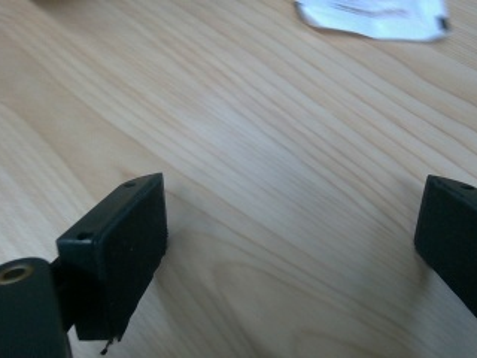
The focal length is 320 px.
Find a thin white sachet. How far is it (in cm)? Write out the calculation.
Position in the image: (409, 20)
Edge pixels: (304, 20), (447, 20)
Size in the image = 447 - 304 = 143 px
Real size ≈ 6.7 cm
Depth = focal length × real size / size in the image = 320 × 6.7 / 143 = 15.0 cm
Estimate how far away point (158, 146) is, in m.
0.12
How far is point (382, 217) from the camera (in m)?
0.11
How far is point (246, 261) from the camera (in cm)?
10.0
